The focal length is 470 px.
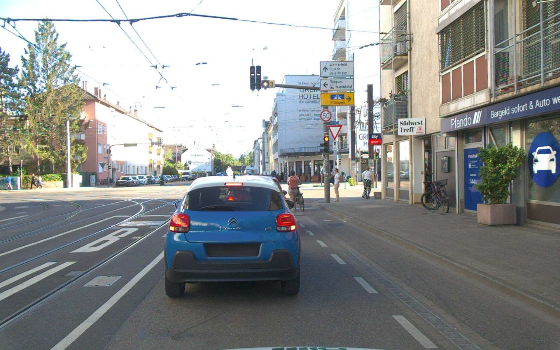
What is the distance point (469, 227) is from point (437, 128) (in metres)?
6.01

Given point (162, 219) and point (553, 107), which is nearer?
point (553, 107)

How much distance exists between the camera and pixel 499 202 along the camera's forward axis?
460 inches

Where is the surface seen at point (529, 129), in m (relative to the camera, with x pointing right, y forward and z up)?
(5.94, 11.43, 0.98)

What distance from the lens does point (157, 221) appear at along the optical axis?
49.9ft

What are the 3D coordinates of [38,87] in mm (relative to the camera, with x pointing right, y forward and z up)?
(-29631, 56760, 9713)

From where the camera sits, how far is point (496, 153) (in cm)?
1150

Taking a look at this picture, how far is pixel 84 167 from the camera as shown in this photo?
68.4 meters

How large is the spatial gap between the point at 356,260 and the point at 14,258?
6.35 m

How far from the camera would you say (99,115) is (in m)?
70.1

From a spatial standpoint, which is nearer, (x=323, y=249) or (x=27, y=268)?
(x=27, y=268)

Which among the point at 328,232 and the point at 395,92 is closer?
the point at 328,232

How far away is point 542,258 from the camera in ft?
24.3

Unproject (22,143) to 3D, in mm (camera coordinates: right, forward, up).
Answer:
(-37219, 66944, 3832)

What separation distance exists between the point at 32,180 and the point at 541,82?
194 feet

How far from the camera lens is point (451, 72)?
14.0 meters

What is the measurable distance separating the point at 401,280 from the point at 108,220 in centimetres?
1160

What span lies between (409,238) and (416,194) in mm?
9195

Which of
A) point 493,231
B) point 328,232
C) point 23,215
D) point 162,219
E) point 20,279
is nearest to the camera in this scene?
point 20,279

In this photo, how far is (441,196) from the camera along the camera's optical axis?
15.6 m

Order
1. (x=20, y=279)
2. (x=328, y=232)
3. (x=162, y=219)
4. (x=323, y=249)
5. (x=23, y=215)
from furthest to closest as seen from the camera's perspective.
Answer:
(x=23, y=215) > (x=162, y=219) > (x=328, y=232) > (x=323, y=249) > (x=20, y=279)

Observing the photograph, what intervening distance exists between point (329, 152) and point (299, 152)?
5.47 metres

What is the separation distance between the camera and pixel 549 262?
710 centimetres
